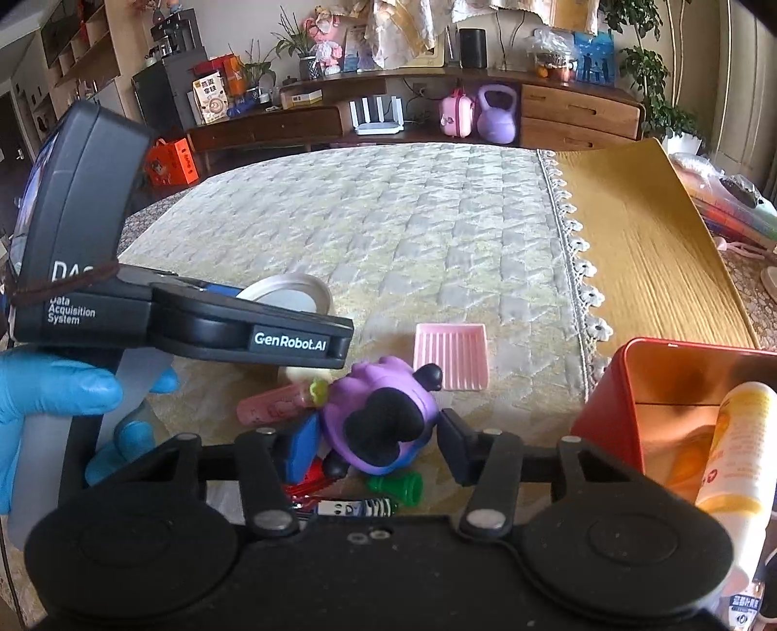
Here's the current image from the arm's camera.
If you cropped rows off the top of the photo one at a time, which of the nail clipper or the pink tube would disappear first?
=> the pink tube
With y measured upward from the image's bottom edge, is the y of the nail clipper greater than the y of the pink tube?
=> no
